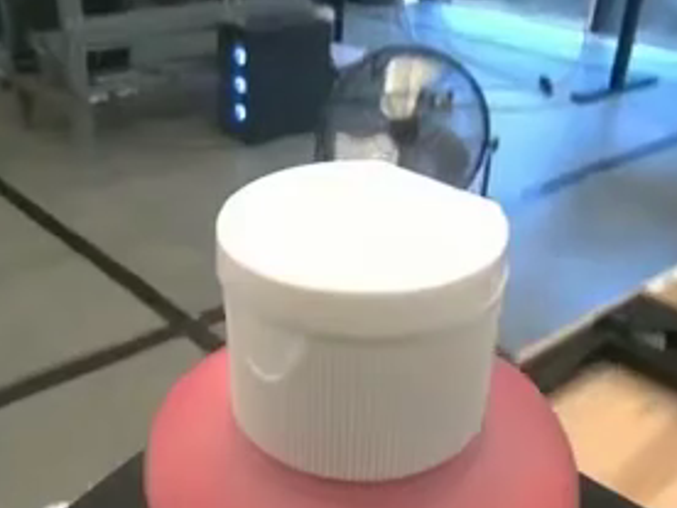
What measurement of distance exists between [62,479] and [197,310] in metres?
0.726

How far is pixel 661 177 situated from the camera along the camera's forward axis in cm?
325.1

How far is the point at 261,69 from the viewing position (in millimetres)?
3371

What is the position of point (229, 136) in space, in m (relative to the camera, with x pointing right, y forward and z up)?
(-0.494, 3.608, 0.521)

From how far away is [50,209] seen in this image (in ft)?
9.288

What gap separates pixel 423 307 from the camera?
0.064m

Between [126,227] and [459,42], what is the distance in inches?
110.52

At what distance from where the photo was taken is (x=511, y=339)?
2152mm

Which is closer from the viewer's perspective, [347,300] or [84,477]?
[347,300]

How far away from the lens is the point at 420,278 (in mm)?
64

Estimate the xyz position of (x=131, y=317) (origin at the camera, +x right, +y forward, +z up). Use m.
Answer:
(-0.588, 2.215, -0.181)

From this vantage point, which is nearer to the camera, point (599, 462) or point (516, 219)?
point (599, 462)

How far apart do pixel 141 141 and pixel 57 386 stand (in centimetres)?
181.6

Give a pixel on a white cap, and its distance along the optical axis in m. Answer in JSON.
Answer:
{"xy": [364, 312], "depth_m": 0.063}

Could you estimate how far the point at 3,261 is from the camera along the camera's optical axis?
2479 millimetres

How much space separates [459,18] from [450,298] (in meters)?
5.461

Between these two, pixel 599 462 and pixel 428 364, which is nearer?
pixel 428 364

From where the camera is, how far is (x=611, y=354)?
559 millimetres
